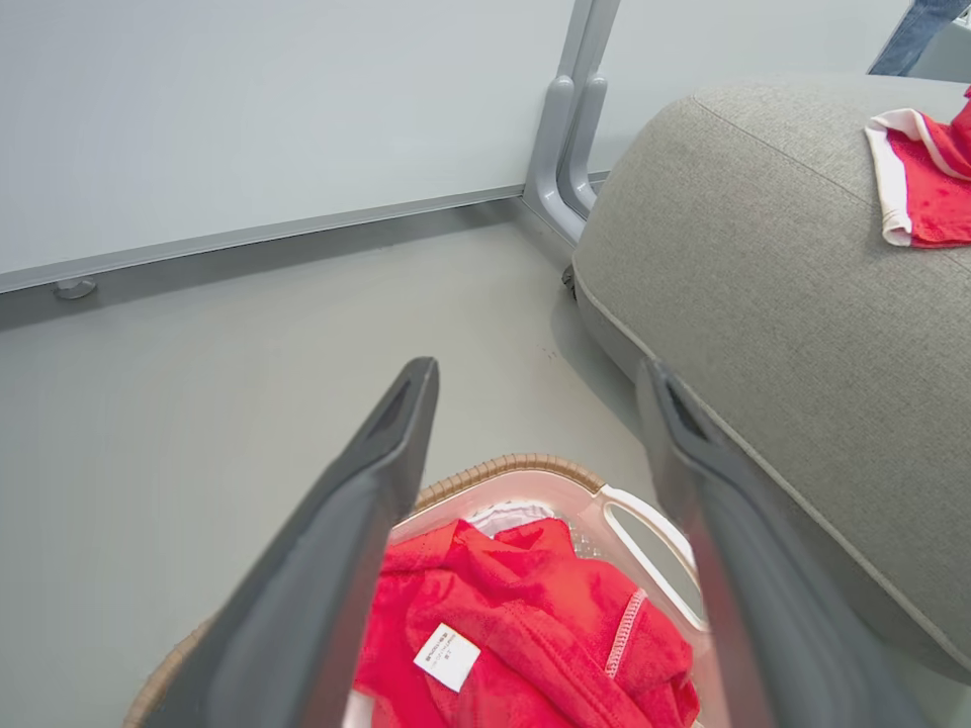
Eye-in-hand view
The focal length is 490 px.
the label seen at <447, 655> width (real) (cm):
2.9
spatial distance the label seen at <447, 655> to the grey seat seen at <938, 380> (cm):
35.3
